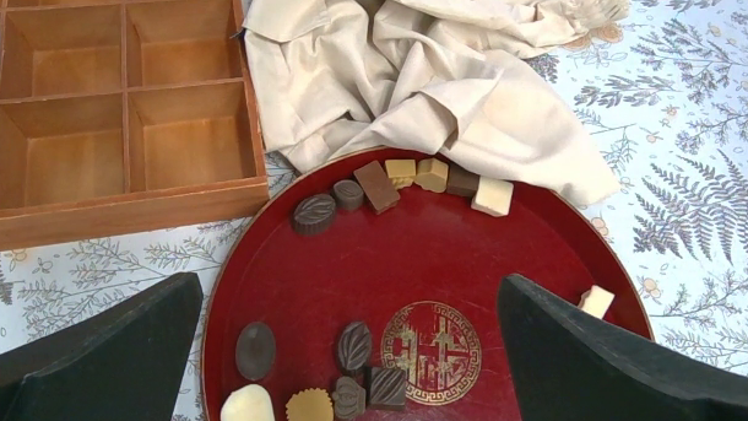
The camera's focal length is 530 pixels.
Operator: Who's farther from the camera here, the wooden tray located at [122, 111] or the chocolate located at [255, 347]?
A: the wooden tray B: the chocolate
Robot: A
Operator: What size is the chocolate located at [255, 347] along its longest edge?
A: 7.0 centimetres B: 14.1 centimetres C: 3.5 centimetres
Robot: C
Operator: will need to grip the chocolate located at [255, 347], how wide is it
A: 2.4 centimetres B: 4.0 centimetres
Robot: A
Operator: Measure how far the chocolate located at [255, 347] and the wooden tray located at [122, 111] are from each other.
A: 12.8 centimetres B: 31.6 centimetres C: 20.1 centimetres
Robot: C
